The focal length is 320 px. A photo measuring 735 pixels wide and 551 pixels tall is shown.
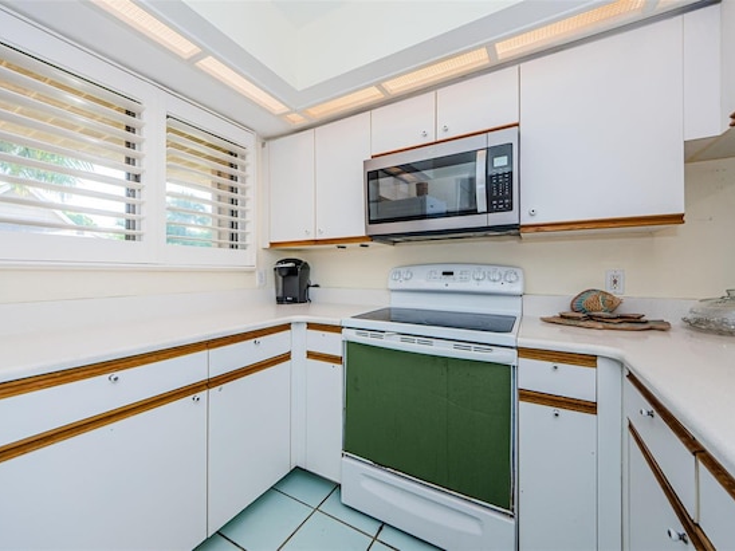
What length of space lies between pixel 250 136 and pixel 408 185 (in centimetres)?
123

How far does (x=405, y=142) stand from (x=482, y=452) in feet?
5.05

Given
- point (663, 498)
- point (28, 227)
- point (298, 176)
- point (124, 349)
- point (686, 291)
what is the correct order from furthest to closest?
point (298, 176) → point (686, 291) → point (28, 227) → point (124, 349) → point (663, 498)

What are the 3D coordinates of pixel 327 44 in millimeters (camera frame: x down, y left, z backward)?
(-1214, 210, -1655)

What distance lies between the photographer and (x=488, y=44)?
54.5 inches

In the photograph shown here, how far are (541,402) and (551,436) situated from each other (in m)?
0.12

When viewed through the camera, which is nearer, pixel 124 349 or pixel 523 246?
pixel 124 349

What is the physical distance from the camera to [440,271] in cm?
193

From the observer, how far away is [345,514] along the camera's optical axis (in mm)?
1556

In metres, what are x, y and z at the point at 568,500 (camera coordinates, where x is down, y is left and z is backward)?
(0.82, -0.73, -1.16)

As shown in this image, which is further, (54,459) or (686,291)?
(686,291)

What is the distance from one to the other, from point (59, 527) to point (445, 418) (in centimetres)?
131

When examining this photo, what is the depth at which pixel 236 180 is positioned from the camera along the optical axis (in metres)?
2.20

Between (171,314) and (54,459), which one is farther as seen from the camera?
(171,314)

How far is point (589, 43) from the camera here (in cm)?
135

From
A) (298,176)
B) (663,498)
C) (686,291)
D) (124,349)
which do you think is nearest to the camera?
(663,498)

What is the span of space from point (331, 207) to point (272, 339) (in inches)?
35.6

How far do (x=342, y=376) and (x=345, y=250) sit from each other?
39.6 inches

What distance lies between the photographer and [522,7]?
3.97 ft

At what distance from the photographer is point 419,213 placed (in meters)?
1.65

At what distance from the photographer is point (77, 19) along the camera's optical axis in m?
1.19

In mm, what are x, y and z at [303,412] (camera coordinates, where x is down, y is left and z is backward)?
(754, 353, -1731)

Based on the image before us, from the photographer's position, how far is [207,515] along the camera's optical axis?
4.26 ft
